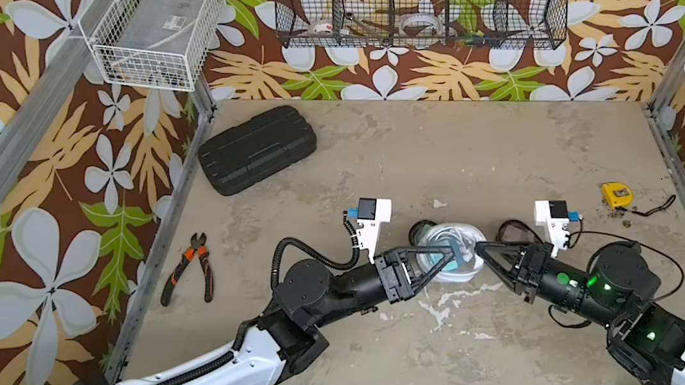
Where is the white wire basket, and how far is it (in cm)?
(150, 25), 86.9 cm
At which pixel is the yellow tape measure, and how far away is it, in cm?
(618, 195), 103.9 cm
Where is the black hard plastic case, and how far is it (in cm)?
(229, 160), 104.3 cm
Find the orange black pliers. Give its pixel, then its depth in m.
(197, 241), 0.976 m
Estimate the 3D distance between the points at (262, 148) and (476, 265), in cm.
59.4
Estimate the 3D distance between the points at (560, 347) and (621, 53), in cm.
71.0
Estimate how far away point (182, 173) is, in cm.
115.1
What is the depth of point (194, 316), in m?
0.893
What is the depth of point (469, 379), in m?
0.822
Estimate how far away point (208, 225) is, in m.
1.021
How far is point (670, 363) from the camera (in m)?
0.540
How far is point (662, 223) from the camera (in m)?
1.021
